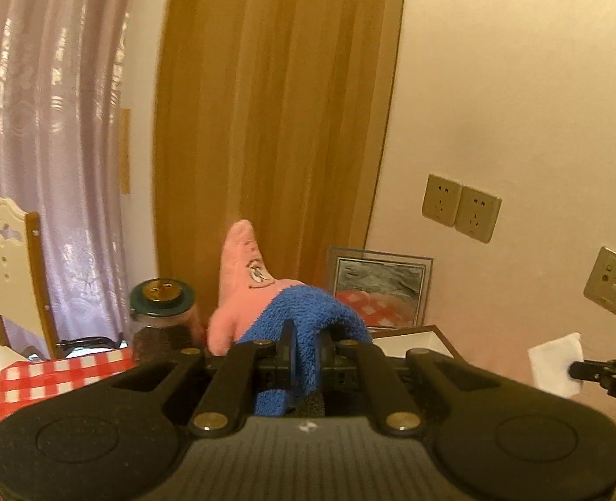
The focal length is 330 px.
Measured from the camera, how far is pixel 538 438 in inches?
1.78

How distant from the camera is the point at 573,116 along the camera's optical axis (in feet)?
1.243

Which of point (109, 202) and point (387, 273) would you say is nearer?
point (387, 273)

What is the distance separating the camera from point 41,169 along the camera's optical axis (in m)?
0.940

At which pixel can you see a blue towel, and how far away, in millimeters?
[311, 315], 130 millimeters

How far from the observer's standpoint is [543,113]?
42.4 cm

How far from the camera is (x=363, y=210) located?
783mm

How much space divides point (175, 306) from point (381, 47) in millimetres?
653

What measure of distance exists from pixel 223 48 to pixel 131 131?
38.1 cm

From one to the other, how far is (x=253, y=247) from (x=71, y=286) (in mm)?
1141

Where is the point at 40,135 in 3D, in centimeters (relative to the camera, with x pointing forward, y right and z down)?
(88.3, -101.6, -43.3)

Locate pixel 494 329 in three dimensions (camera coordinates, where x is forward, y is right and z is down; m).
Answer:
(0.572, 0.375, 0.160)

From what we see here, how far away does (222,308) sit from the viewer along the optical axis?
20.43 inches

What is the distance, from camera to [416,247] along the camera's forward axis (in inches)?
28.14

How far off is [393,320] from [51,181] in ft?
4.237

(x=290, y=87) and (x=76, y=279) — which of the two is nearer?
(x=290, y=87)

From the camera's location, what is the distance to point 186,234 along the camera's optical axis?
53.6cm

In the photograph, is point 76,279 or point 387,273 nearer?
point 387,273
